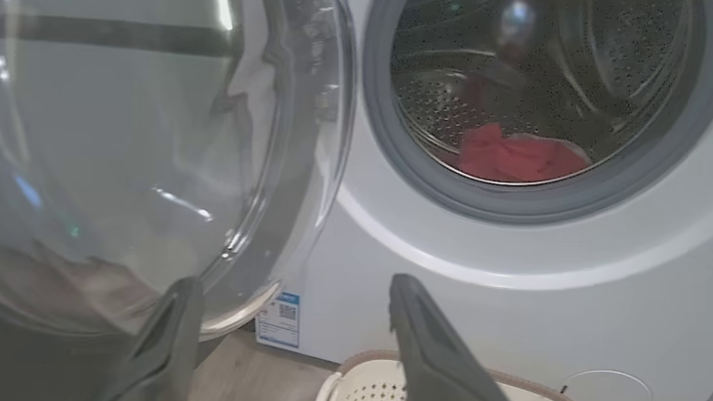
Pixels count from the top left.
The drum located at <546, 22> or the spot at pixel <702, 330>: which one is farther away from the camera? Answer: The drum located at <546, 22>.
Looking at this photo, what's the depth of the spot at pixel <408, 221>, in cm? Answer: Around 58.5 centimetres.
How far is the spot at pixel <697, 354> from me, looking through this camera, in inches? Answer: Around 22.0 inches.
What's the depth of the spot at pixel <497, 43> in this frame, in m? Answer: Around 0.800 metres.
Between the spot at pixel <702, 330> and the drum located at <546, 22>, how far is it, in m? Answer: Around 0.472 metres.
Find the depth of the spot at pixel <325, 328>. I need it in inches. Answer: Around 27.2 inches.
